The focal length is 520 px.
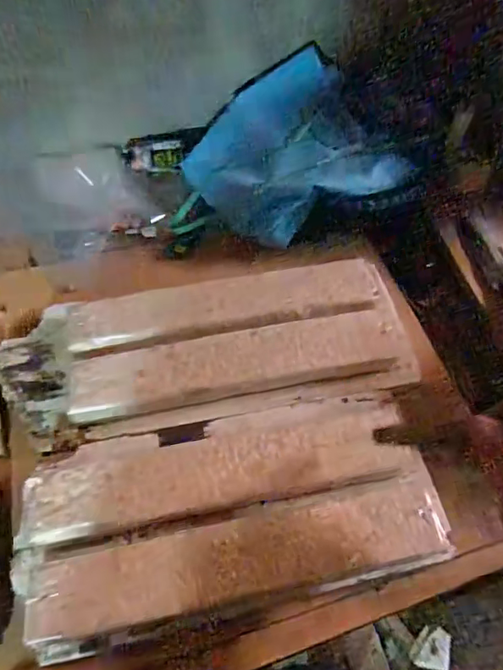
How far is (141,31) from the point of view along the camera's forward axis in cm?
71.2

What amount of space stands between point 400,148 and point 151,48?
374mm

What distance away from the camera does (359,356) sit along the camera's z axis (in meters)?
0.60

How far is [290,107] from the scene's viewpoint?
0.72 m

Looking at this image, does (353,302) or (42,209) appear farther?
(42,209)

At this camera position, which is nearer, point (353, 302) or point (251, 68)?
point (353, 302)

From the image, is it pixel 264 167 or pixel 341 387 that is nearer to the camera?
pixel 341 387

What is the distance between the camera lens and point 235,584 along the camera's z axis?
0.48 m

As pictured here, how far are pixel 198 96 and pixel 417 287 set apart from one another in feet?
1.40

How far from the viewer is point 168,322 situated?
60.5 centimetres

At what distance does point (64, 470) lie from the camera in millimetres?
507

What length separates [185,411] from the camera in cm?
56.4

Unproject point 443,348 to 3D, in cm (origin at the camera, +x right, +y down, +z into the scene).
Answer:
(26.6, 1.9, 71.9)

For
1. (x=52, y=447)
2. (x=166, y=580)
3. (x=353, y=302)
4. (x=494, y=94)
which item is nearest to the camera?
(x=166, y=580)

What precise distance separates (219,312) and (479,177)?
423 mm

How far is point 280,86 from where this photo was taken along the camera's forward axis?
715 mm

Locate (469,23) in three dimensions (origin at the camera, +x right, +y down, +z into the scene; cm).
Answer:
(27.6, -39.5, 65.5)

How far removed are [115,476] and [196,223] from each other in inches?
15.20

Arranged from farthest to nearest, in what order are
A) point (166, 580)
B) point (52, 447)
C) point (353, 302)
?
point (353, 302), point (52, 447), point (166, 580)

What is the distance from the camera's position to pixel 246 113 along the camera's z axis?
2.377 ft

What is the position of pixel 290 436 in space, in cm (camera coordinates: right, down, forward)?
(4.0, 10.3, 52.8)

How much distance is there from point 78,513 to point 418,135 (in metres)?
0.62

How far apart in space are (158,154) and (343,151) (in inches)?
11.19
